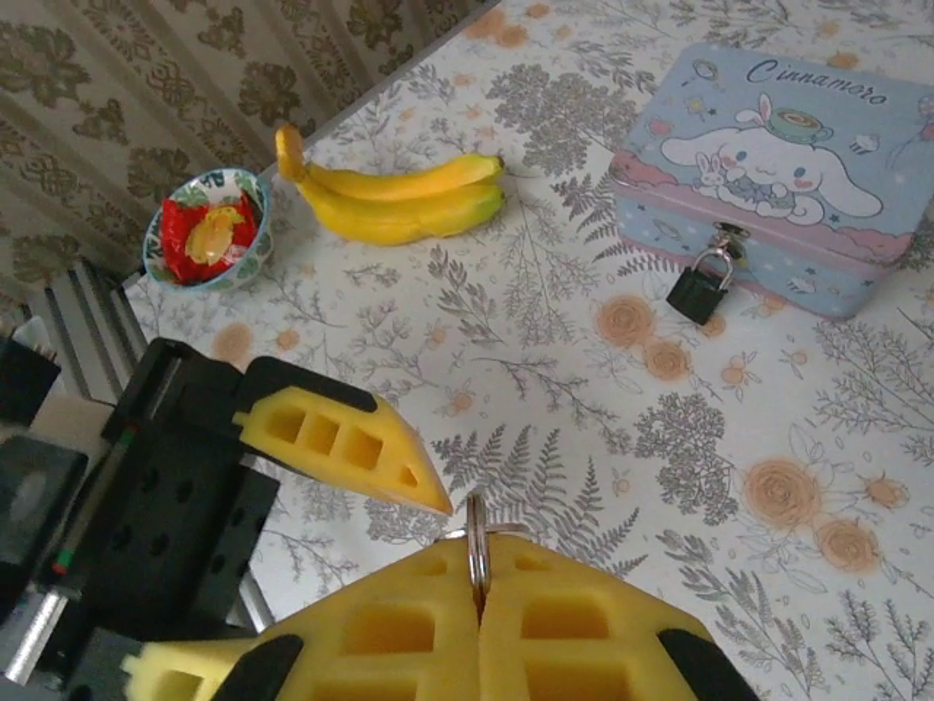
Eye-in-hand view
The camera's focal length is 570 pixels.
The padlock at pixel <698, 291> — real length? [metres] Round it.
0.05 m.
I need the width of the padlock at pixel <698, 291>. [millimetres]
28 mm.
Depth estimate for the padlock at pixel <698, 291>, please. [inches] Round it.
15 in.
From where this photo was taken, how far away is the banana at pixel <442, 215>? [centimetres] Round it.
45 cm.
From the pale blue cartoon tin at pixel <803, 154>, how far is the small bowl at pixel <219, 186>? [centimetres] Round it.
46 cm.
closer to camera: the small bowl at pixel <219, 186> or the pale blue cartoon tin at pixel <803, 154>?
The pale blue cartoon tin.
